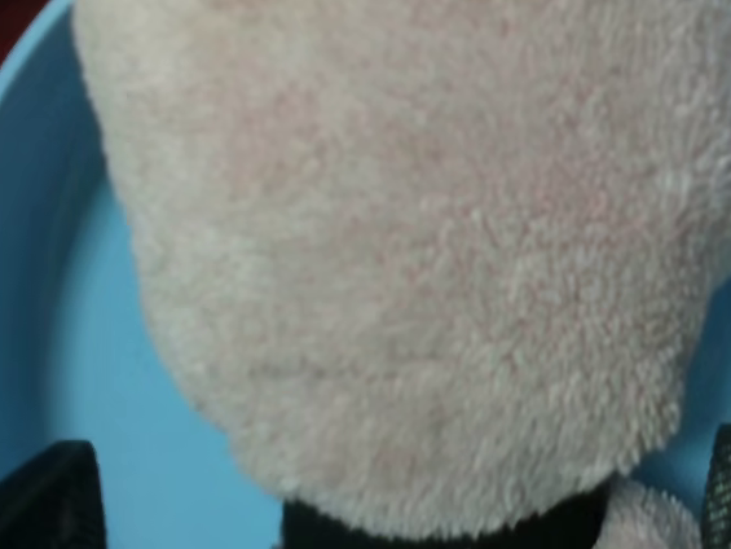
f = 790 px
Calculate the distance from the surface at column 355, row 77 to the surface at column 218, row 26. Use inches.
0.7
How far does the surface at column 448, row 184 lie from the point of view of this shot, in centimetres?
8.7
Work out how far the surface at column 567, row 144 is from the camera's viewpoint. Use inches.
3.4
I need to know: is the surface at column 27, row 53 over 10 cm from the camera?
yes
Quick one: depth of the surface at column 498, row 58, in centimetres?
8.6
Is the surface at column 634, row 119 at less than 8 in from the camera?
yes
